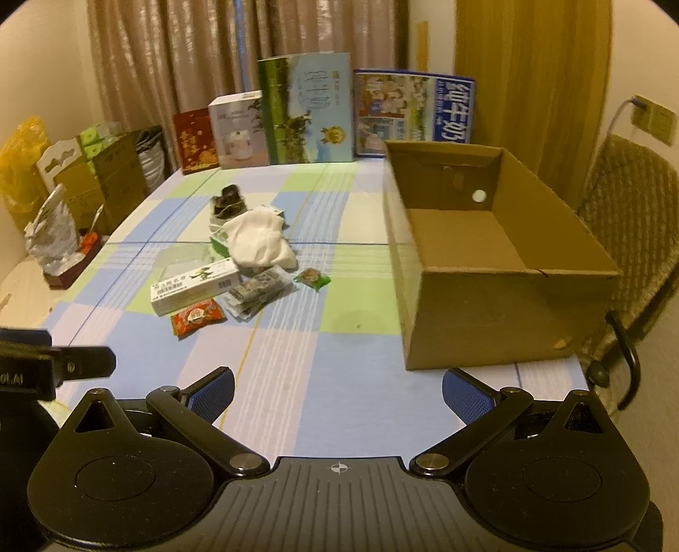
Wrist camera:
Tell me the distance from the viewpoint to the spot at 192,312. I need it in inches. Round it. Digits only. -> 14
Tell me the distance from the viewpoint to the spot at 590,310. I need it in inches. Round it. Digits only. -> 10
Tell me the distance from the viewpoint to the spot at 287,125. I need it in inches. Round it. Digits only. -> 25
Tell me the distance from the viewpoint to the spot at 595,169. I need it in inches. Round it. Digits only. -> 24
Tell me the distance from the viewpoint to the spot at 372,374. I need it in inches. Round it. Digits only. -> 12
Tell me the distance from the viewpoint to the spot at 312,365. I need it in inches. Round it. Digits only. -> 13
